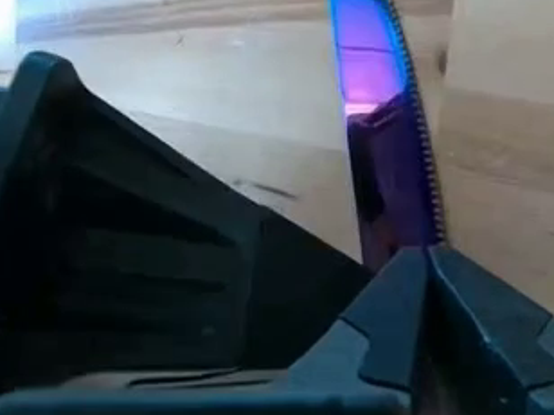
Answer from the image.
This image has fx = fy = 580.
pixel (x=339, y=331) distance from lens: 7.1 cm
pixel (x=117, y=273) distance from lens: 9.4 cm
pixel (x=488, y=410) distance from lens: 6.8 cm
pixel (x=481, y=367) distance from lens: 6.9 cm
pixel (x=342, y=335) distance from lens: 7.0 cm
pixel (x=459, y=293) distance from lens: 7.9 cm
